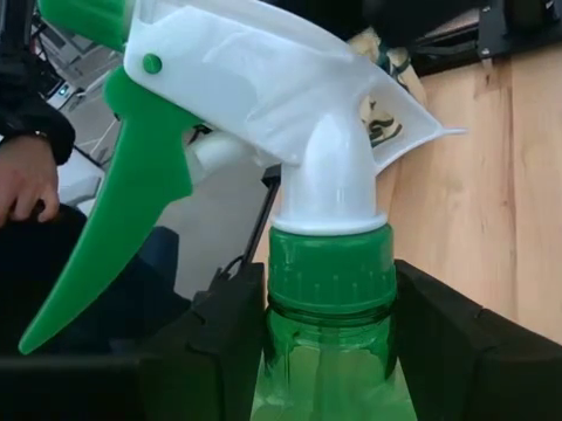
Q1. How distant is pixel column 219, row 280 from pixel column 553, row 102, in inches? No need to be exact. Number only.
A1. 19

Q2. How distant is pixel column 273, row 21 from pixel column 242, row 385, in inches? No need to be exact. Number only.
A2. 3

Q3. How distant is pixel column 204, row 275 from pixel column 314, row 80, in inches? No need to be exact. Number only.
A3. 77

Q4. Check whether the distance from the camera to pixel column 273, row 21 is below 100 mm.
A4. Yes.

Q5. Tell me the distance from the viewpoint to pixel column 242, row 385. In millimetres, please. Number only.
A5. 77

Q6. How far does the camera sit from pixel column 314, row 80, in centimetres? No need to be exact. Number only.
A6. 8

